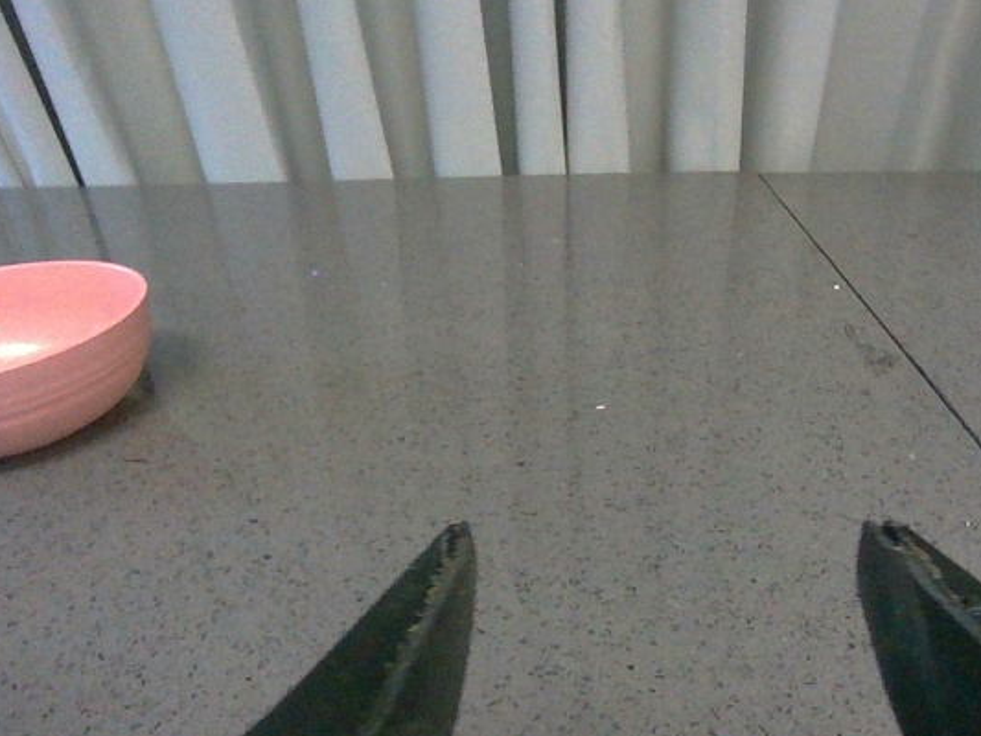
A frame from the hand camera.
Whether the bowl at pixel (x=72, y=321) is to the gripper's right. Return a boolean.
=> False
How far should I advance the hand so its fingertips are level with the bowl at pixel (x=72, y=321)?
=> Looks like 27.7 cm.
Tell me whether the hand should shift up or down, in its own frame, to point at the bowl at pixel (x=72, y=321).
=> Go down.
